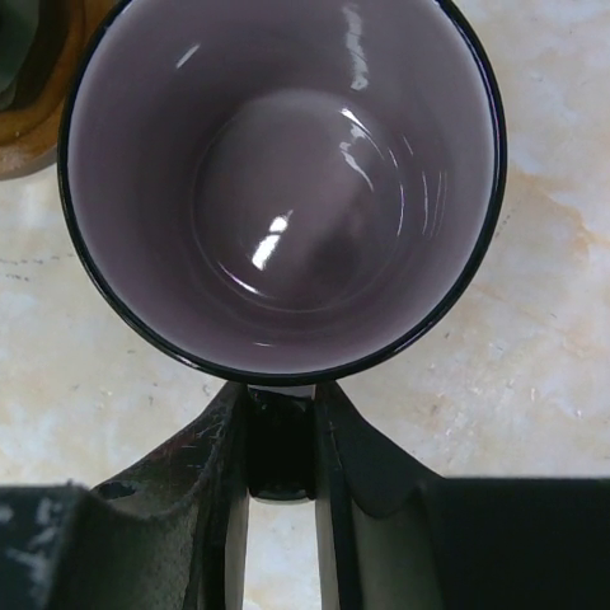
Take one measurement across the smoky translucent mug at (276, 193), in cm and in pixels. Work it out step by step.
Actual size ≈ 8.6 cm
Opposite edges: (61, 193), (502, 193)
Apparent size = 502 - 61 = 441 px
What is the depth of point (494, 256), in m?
0.198
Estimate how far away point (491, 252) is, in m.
0.198
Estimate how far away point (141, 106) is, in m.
0.127
